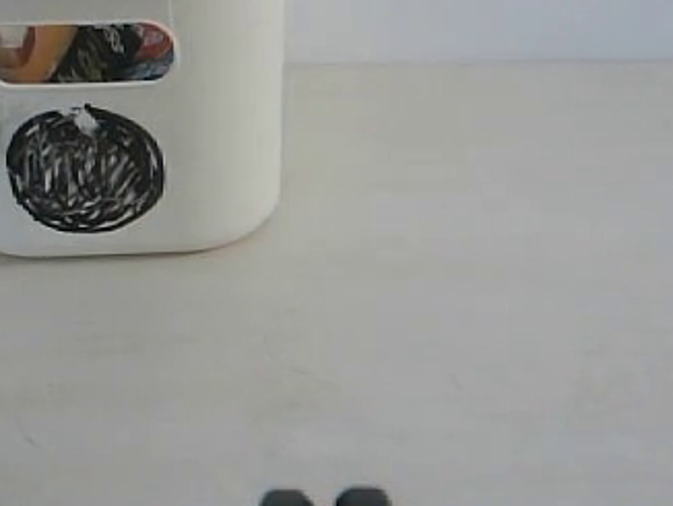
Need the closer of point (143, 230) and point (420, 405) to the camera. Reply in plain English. In this photo, of point (143, 230) and point (420, 405), the one closer to the camera is point (420, 405).
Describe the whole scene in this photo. A white container with a rounded corner sits at the upper left on a pale, mostly empty surface. It has a slot showing some colorful contents and a scribbled black round mark below it. Two dark gripper tips poke in at the bottom edge.
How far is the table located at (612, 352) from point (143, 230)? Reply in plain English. From the table located at (612, 352) to point (143, 230) it is 21.6 centimeters.
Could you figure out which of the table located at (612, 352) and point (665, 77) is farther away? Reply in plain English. Of the pair the table located at (612, 352) and point (665, 77), the one farther out is point (665, 77).
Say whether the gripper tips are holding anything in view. No, nothing can be seen between the gripper tips.
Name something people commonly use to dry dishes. A dish towel
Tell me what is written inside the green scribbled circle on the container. The scribbled circle is black, not green, and no writing can be made out in it.
